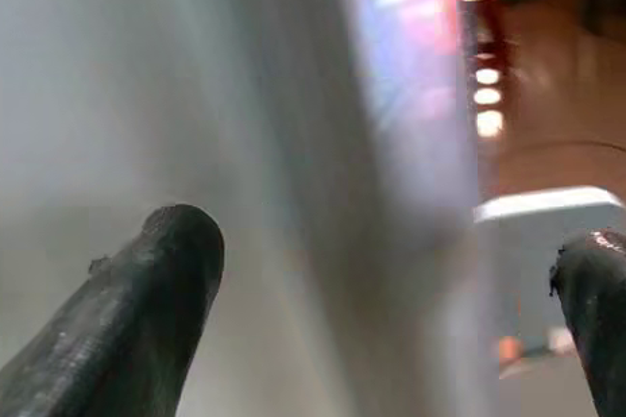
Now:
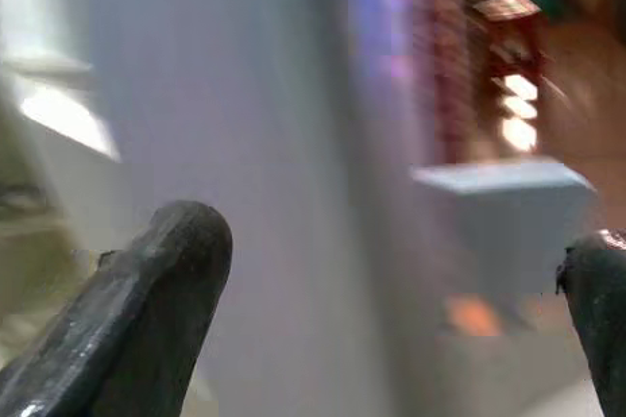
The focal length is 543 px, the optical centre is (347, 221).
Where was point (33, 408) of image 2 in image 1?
on the gripper
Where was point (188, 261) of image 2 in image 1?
on the gripper
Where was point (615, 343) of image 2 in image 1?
on the gripper
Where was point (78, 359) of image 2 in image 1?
on the gripper
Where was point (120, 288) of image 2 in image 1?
on the gripper
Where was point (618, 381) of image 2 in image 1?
on the gripper
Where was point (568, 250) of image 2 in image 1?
on the gripper
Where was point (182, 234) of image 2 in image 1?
on the gripper
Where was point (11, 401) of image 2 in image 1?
on the gripper
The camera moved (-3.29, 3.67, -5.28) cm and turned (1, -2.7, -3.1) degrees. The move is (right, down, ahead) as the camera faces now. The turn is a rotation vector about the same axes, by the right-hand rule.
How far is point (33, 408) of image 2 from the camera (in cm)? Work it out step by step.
Match in image 1: it moves with the camera, so can't triangulate
Estimated depth ≈ 5.5 cm
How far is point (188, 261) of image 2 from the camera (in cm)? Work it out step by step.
Match in image 1: it moves with the camera, so can't triangulate
Estimated depth ≈ 8.3 cm
